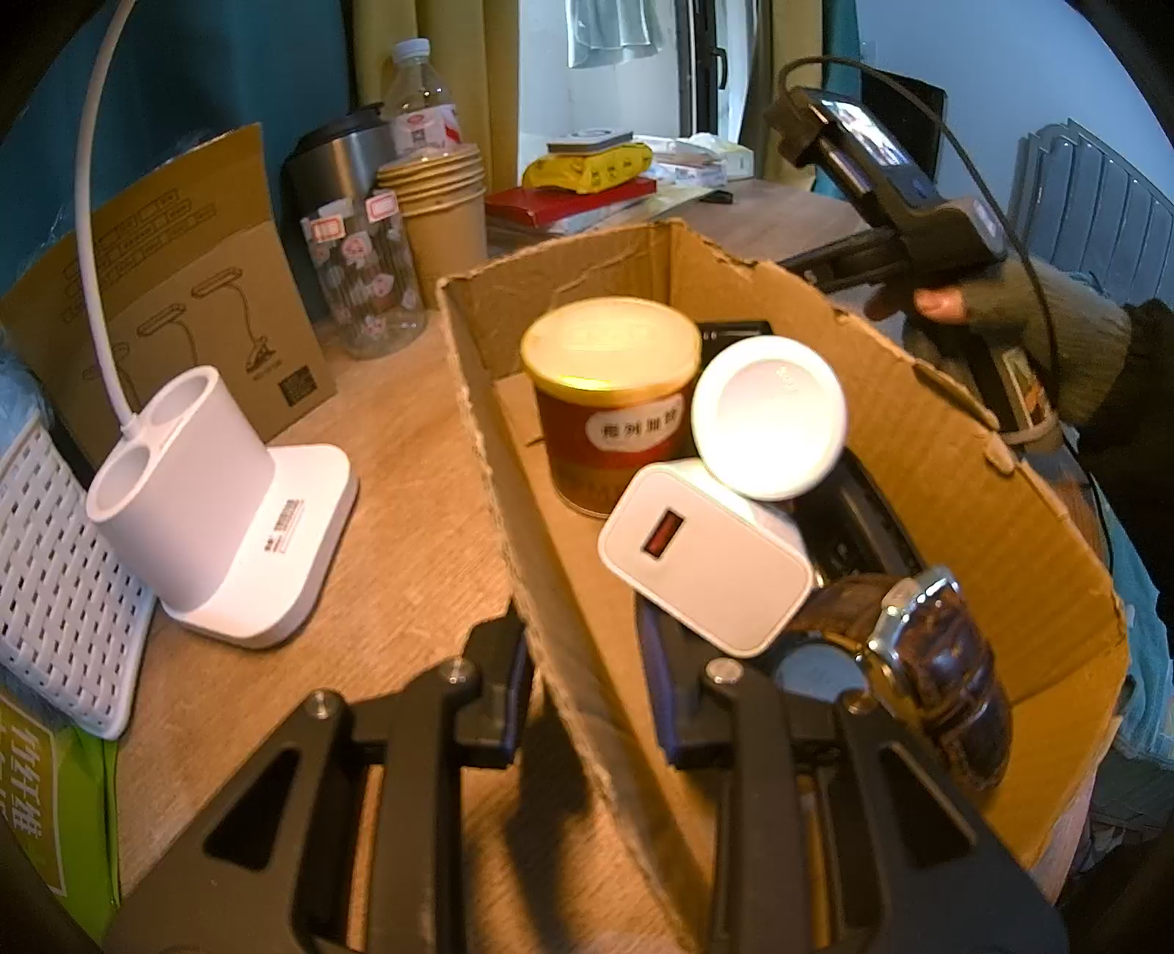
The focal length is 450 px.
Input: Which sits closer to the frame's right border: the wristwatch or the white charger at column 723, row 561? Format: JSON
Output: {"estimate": "the wristwatch"}
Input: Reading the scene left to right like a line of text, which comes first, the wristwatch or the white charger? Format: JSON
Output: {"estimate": "the white charger"}
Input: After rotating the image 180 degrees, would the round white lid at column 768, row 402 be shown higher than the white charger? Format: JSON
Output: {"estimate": "no"}
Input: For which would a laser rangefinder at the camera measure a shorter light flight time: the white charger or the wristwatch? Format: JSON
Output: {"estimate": "the wristwatch"}
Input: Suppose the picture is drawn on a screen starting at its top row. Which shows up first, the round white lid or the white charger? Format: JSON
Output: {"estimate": "the round white lid"}
